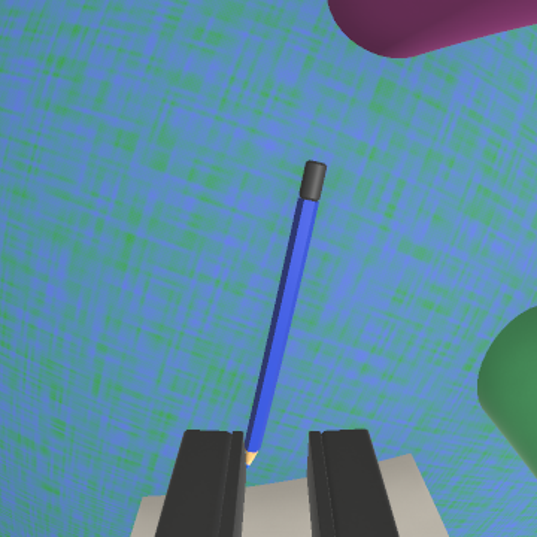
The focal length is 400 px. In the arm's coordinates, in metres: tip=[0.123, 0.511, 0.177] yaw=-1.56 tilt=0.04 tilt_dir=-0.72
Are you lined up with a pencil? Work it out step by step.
Pencil: at (285, 303)
Where the gripper would land: (269, 303)
Gap right in the image ≈ 0.006 m
Gap up in the image ≈ 0.003 m
Image right, in the arm's axes = (cos(yaw), sin(yaw)) = (cos(-1.56), sin(-1.56)) = (0.011, -1.000)
Image up, in the arm's axes = (-sin(yaw), cos(yaw)) = (1.000, 0.011)
Move = gap right * image right + gap up * image up = 0.006 * (0.011, -1.000) + 0.003 * (1.000, 0.011) = (0.003, -0.006) m
New position = tip + move = (0.123, 0.511) + (0.003, -0.006) = (0.126, 0.505) m
Length of the move = sqrt(0.003^2 + (-0.006)^2) = 0.007 m
Lined up (within 0.02 m)? 0.007 < 0.02, so yes
